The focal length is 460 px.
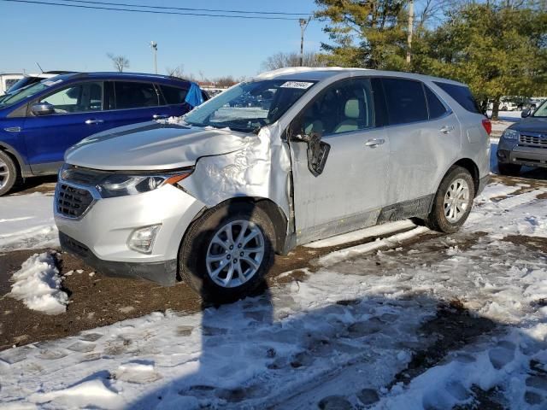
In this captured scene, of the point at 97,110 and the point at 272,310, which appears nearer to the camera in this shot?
the point at 272,310

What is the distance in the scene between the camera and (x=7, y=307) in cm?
343

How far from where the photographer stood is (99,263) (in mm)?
3197

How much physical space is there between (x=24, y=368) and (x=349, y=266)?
2.73 meters

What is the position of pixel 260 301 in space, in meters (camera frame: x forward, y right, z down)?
(3.55, -0.10, 0.75)

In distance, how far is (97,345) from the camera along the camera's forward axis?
2.92 meters

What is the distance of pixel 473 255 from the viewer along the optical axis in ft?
15.1

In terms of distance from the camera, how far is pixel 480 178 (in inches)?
217

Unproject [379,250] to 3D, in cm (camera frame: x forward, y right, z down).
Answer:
(474, 110, 47)

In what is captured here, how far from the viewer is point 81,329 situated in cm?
314

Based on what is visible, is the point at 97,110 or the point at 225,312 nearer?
the point at 225,312

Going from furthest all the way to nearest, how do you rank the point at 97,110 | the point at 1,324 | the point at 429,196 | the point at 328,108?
the point at 97,110
the point at 429,196
the point at 328,108
the point at 1,324

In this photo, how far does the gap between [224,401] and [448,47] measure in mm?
29154

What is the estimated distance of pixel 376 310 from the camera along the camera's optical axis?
340 centimetres

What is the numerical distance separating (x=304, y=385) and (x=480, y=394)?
3.16 ft

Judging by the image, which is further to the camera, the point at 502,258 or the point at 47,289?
the point at 502,258

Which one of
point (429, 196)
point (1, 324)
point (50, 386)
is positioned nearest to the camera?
point (50, 386)

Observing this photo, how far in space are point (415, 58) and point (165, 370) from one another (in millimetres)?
28436

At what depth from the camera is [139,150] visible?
3.28m

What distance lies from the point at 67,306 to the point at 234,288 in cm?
126

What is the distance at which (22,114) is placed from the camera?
6816 mm

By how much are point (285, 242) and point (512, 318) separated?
178 centimetres

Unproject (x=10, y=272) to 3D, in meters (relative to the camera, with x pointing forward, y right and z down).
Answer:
(4.09, -2.35, 0.60)
